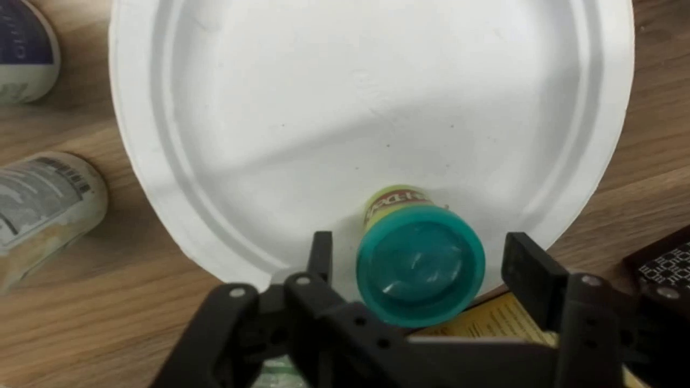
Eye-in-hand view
Q: What's the minimum gripper opening that fits around the teal-lidded cup?
A) 9.9 cm
B) 40.1 cm
C) 19.9 cm
D) 4.9 cm
A: D) 4.9 cm
Q: For the log: distance between the plate at (x=300, y=103) and the white bottle at (x=29, y=49)?
A) 10.6 cm
B) 6.7 cm
C) 4.2 cm
D) 16.9 cm
A: A) 10.6 cm
Q: I need to know which is nearer the camera, the teal-lidded cup or the plate.
A) the teal-lidded cup
B) the plate
A: A) the teal-lidded cup
